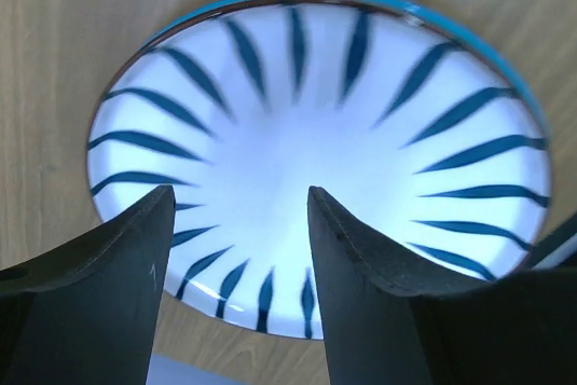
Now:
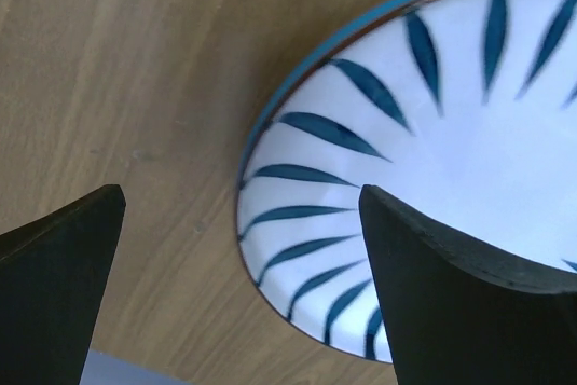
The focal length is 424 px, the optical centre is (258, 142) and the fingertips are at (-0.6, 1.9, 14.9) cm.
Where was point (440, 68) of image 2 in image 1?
[215, 84]
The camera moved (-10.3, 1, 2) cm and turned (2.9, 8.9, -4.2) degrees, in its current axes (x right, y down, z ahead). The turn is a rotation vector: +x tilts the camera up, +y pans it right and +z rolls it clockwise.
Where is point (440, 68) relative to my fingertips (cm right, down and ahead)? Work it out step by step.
Same point in image 1: (215, 84)
Lens distortion: small
Corrected for the turn = (215, 84) rotated by (-2.9, -8.9, 4.2) degrees = (151, 99)
Parallax in x = 151 - 440 = -289 px
Pixels from centre = 151 - 258 = -107 px
Depth = (focal length * move right - pixels from centre * move ahead) / parallax = (424 * (-10.3) - (-107) * 2) / (-289) = (-4367.2 - (-214)) / (-289) = -4153.2 / (-289) = 14.4 cm
Right of the camera = (x - centre x) * depth / focal length = (440 - 258) * 14.4 / 424 = 6.2 cm
Down from the camera = (y - centre y) * depth / focal length = (68 - 142) * 14.4 / 424 = -2.5 cm
Offset = (right, down, depth) - fingertips = (6.2, -2.5, 14.4) - (-0.6, 1.9, 14.9) = (6.8, -4.4, -0.5) cm
Between the fingers? no
